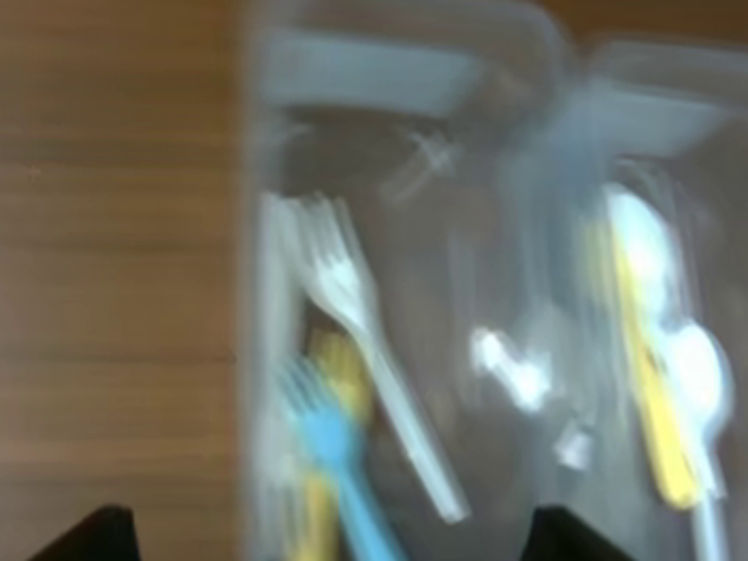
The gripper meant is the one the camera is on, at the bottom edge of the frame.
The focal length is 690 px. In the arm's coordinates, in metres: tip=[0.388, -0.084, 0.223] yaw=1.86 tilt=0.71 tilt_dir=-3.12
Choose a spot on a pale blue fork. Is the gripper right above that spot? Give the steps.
Pale blue fork: pixel (331, 440)
Where the gripper would land: (222, 476)
Offset right in the image ≈ 0.051 m
Offset up in the image ≈ 0.017 m
Image right, in the arm's axes = (cos(yaw), sin(yaw)) = (cos(1.86), sin(1.86)) = (-0.285, 0.958)
Image up, in the arm's axes = (-sin(yaw), cos(yaw)) = (-0.958, -0.285)
Move = offset right × image right + offset up × image up = 0.051 × (-0.285, 0.958) + 0.017 × (-0.958, -0.285) = (-0.031, 0.044) m
Goal = tip + move = (0.388, -0.084) + (-0.031, 0.044) = (0.357, -0.040) m
Length of the move = √((-0.031)² + 0.044²) = 0.054 m
Lined up (within 0.02 m)? 0.054 ≥ 0.02, so no
